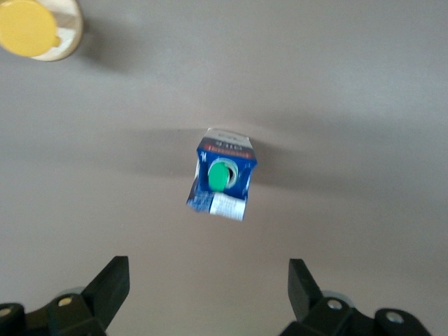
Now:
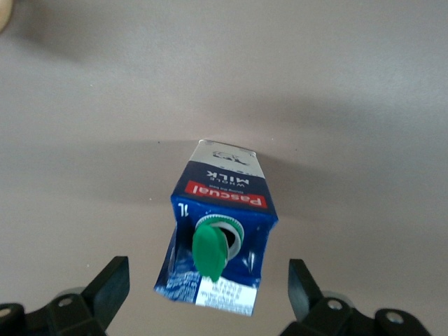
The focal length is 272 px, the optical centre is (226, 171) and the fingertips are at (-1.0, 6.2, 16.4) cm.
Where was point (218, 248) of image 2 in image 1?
[224, 174]
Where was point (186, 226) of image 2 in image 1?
[205, 167]
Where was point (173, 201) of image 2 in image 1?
[197, 153]
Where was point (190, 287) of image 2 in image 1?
[207, 201]
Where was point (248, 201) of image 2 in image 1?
[240, 154]
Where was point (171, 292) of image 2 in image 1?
[196, 205]
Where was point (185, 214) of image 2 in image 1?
[204, 160]
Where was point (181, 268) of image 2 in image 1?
[202, 188]
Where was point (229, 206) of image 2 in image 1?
[230, 156]
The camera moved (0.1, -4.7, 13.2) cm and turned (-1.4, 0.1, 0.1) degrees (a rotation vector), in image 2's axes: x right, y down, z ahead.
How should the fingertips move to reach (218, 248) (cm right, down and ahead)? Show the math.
Same point in image 1: (224, 174)
Lens distortion: small
Corrected for the turn = (224, 174) rotated by (1.4, -0.1, -0.1) degrees = (224, 167)
Disparity in y = 167 - 248 = -81 px
Pixels from centre = 167 - 171 = -4 px
Depth = (focal length * move down - pixels from centre * move ahead) / disparity = (272 * (-4.7) - (-4) * 13.2) / (-81) = (-1278.4 - (-52.8)) / (-81) = -1225.6 / (-81) = 15.1 cm
Right of the camera = (x - centre x) * depth / focal length = (218 - 226) * 15.1 / 272 = -0.4 cm
Down from the camera = (y - centre y) * depth / focal length = (248 - 171) * 15.1 / 272 = 4.3 cm
From the fingertips = (right, down, depth) - fingertips = (-0.4, 4.3, 15.1) - (-1.0, 6.2, 16.4) = (0.6, -1.9, -1.3) cm
If I closed now, would that point be between the fingertips? no
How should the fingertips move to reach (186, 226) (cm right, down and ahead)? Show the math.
Same point in image 1: (205, 167)
Lens distortion: small
Corrected for the turn = (205, 167) rotated by (1.4, -0.1, -0.1) degrees = (204, 160)
Disparity in y = 160 - 226 = -66 px
Pixels from centre = 160 - 171 = -11 px
Depth = (focal length * move down - pixels from centre * move ahead) / disparity = (272 * (-4.7) - (-11) * 13.2) / (-66) = (-1278.4 - (-145.2)) / (-66) = -1133.2 / (-66) = 17.2 cm
Right of the camera = (x - centre x) * depth / focal length = (186 - 226) * 17.2 / 272 = -2.5 cm
Down from the camera = (y - centre y) * depth / focal length = (226 - 171) * 17.2 / 272 = 3.5 cm
From the fingertips = (right, down, depth) - fingertips = (-2.5, 3.5, 17.2) - (-1.0, 6.2, 16.4) = (-1.5, -2.7, 0.8) cm
If I closed now, would that point be between the fingertips? no
